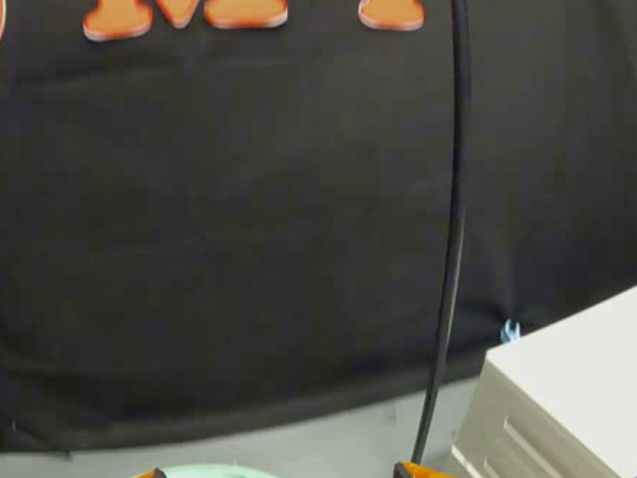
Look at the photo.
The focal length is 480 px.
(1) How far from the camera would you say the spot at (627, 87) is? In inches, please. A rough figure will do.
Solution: 39 in.
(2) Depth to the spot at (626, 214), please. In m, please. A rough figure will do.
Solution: 1.10 m.
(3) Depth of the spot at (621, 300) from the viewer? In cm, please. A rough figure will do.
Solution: 75 cm.
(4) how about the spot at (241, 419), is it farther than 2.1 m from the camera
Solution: No.
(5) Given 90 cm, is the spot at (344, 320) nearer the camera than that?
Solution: No.
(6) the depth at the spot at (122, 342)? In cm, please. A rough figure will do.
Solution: 99 cm.
